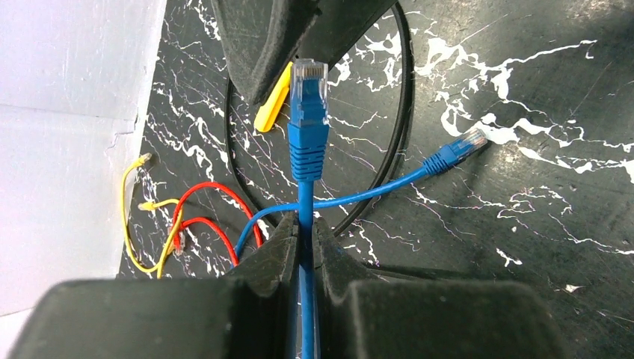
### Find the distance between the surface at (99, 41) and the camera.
~49.4 cm

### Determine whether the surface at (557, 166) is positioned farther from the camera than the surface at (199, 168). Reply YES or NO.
NO

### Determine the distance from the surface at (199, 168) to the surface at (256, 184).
~12.6 cm

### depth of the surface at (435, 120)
~23.7 cm

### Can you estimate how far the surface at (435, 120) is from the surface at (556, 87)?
~7.3 cm

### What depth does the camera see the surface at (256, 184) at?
~37.7 cm

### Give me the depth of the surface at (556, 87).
~18.8 cm

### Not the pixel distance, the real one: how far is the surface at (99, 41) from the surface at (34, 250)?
~39.6 cm

